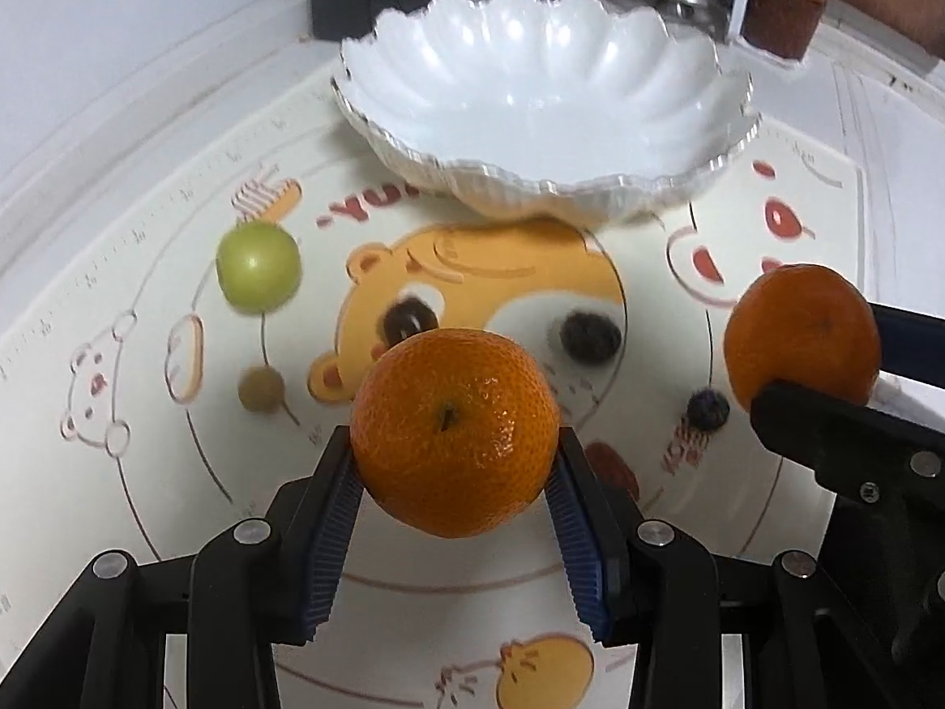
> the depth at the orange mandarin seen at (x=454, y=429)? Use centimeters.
9.3
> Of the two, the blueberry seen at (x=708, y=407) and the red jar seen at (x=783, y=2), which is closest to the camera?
blueberry
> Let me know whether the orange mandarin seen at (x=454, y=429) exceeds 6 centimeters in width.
no
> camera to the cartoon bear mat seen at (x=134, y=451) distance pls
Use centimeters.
21.6
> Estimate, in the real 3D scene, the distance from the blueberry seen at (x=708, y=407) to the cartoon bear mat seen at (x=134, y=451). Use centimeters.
28.7
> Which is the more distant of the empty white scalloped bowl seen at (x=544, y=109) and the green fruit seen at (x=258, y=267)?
empty white scalloped bowl
